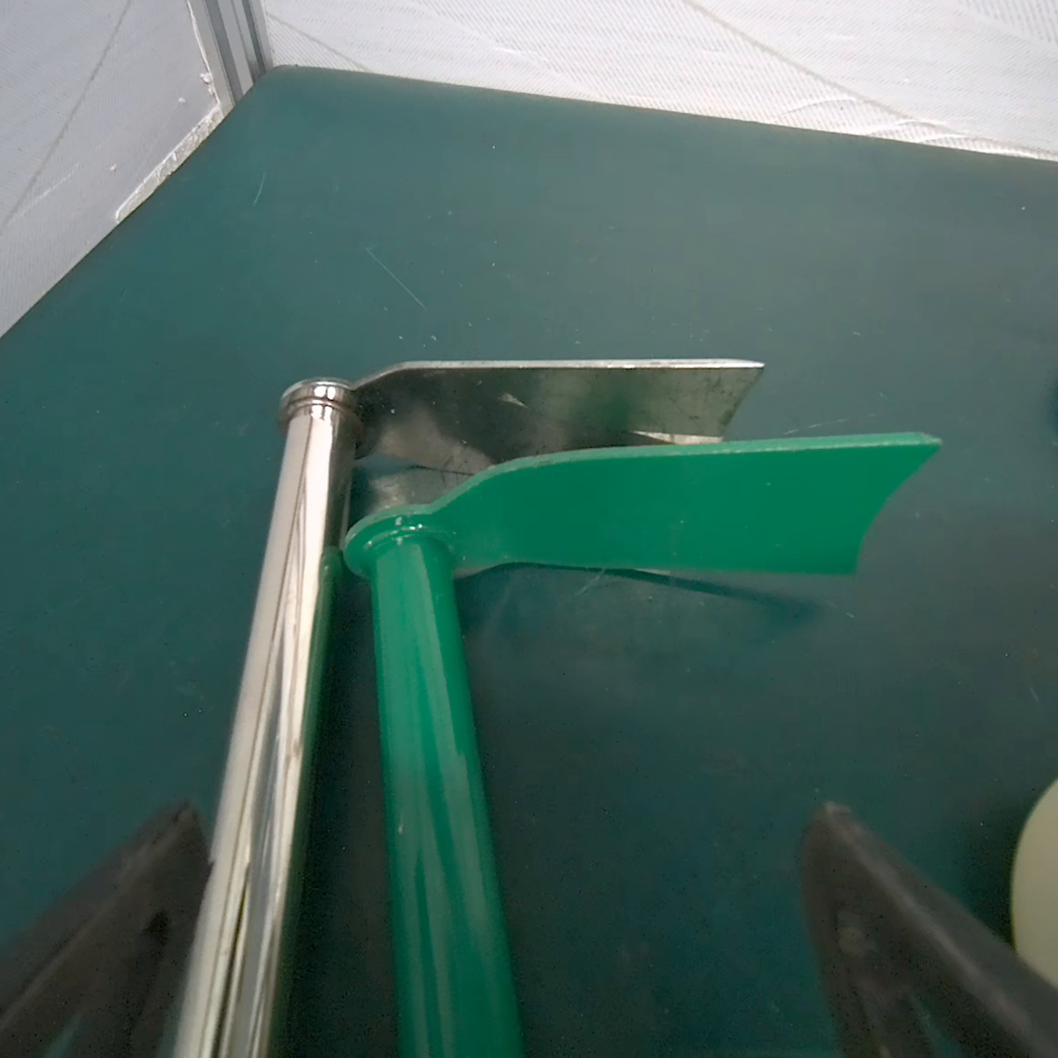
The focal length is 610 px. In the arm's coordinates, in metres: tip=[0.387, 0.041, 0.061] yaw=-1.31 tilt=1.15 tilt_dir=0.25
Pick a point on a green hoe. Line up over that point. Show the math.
Green hoe: at (432, 725)
Spot straight below the gripper: (500, 881)
Error right in the picture ~ -0.015 m
Error up in the picture ~ 0.028 m
Picture right, in the arm's axes = (cos(yaw), sin(yaw)) = (cos(-1.31), sin(-1.31)) = (0.258, -0.966)
Picture up, in the arm's axes = (-sin(yaw), cos(yaw)) = (0.966, 0.258)
Move = error right * picture right + error up * picture up = -0.015 * (0.258, -0.966) + 0.028 * (0.966, 0.258) = (0.023, 0.022) m
Target = tip + move = (0.387, 0.041) + (0.023, 0.022) = (0.410, 0.063) m
Length of the move = sqrt(0.023**2 + 0.022**2) = 0.032 m
Lined up before the move (within 0.02 m)? 0.032 >= 0.02, so no
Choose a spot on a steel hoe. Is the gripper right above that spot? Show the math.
Steel hoe: at (282, 632)
Spot straight below the gripper: (500, 881)
Error right in the picture ~ -0.052 m
Error up in the picture ~ 0.048 m
Picture right, in the arm's axes = (cos(yaw), sin(yaw)) = (cos(-1.31), sin(-1.31)) = (0.258, -0.966)
Picture up, in the arm's axes = (-sin(yaw), cos(yaw)) = (0.966, 0.258)
Move = error right * picture right + error up * picture up = -0.052 * (0.258, -0.966) + 0.048 * (0.966, 0.258) = (0.033, 0.063) m
Target = tip + move = (0.387, 0.041) + (0.033, 0.063) = (0.420, 0.104) m
Length of the move = sqrt(0.033**2 + 0.063**2) = 0.071 m
Lined up (within 0.02 m)? 0.071 >= 0.02, so no
